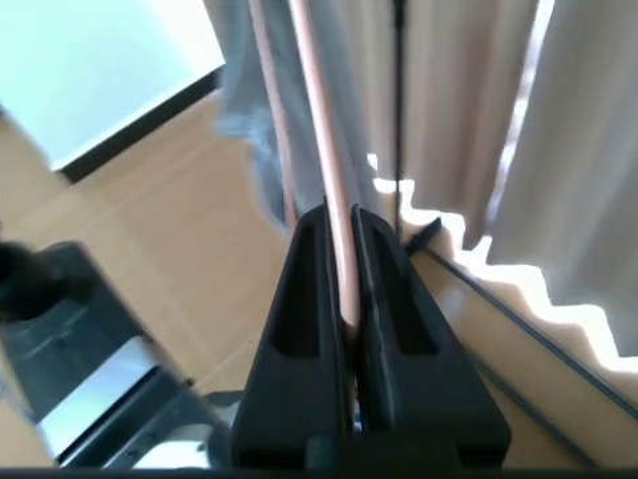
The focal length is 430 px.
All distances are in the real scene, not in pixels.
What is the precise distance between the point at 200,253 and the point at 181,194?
0.269 metres

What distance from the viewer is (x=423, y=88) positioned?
953mm

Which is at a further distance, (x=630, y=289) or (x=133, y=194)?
(x=133, y=194)

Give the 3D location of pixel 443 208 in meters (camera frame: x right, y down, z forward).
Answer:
(0.348, -0.088, 1.221)

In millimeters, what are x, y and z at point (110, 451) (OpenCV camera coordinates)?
(-221, 225, 447)

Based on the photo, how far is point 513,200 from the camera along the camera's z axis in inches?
39.64

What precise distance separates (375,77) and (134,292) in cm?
98.4

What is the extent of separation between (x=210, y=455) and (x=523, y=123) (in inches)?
30.71

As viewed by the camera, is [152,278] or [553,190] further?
[152,278]

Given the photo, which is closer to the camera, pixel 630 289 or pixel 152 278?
pixel 630 289

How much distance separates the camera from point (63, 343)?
0.502 metres

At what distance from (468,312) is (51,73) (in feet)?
5.079

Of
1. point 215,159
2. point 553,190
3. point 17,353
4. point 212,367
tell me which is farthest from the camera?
point 215,159

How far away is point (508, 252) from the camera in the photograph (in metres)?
1.155

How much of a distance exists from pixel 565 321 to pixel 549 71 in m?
0.645

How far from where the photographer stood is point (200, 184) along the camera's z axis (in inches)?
60.95

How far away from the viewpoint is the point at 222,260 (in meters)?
1.374

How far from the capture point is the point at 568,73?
0.692 metres

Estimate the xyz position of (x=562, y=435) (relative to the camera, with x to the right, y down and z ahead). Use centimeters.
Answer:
(54.2, 43.6, 95.9)

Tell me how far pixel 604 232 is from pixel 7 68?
1.741 metres

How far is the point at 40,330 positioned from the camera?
0.515m

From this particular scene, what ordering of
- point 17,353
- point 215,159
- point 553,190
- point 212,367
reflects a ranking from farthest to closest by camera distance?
point 215,159
point 212,367
point 553,190
point 17,353

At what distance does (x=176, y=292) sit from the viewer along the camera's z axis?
1.351 metres
